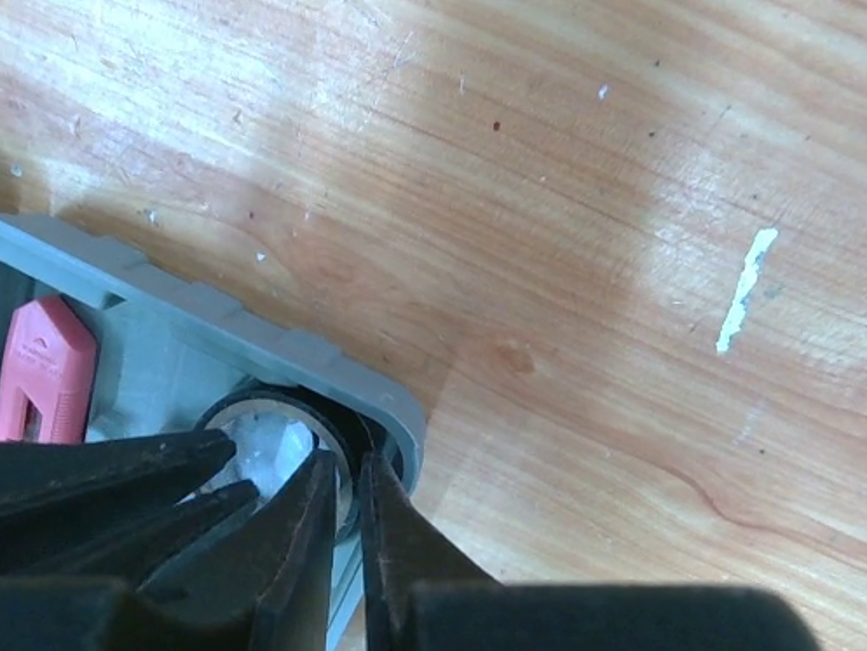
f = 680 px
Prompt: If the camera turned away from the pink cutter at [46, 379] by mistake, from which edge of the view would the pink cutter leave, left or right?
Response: left

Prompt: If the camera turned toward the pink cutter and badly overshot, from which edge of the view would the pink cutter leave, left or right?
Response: right

